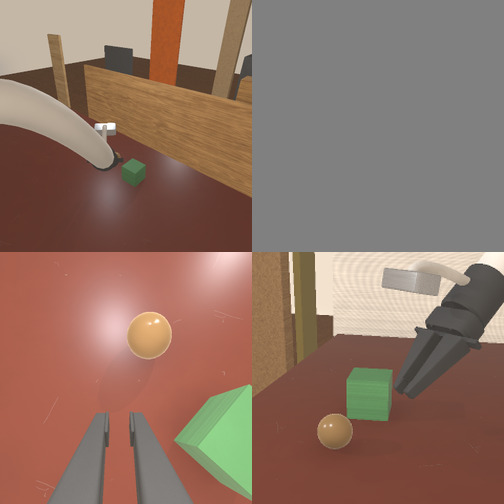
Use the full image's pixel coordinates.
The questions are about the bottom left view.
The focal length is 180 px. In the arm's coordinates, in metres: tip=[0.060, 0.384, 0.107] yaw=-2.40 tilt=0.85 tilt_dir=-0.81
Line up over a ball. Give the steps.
Ball: pixel (149, 335)
Going straight down, the gripper lands at: (120, 421)
Offset right in the image ≈ 0.025 m
Offset up in the image ≈ 0.072 m
Image right, in the arm's axes = (cos(yaw), sin(yaw)) = (cos(-2.40), sin(-2.40)) = (-0.737, -0.675)
Image up, in the arm's axes = (-sin(yaw), cos(yaw)) = (0.675, -0.737)
Move = offset right × image right + offset up × image up = 0.025 × (-0.737, -0.675) + 0.072 × (0.675, -0.737) = (0.030, -0.070) m
New position = tip + move = (0.060, 0.384) + (0.030, -0.070) = (0.090, 0.314) m
Distance to move = √(0.030² + (-0.070)²) = 0.076 m
Lined up to begin with (within 0.02 m)? 0.076 ≥ 0.02, so no
